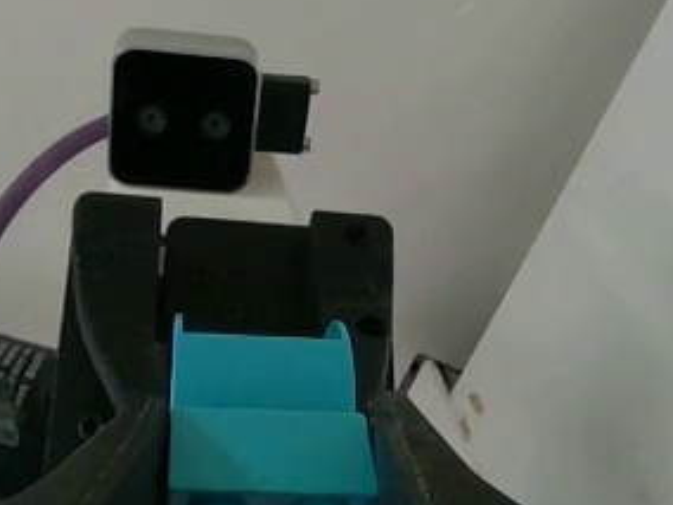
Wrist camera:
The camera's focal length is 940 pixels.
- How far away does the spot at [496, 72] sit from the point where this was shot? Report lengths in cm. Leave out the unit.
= 67.8
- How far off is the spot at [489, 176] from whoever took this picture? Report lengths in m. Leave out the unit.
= 0.704
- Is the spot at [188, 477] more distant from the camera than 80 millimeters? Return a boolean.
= true
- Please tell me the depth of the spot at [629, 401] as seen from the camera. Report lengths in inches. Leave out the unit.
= 18.5
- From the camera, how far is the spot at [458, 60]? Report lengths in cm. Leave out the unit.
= 67.3
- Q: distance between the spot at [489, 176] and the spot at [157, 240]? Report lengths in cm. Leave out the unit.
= 49.5
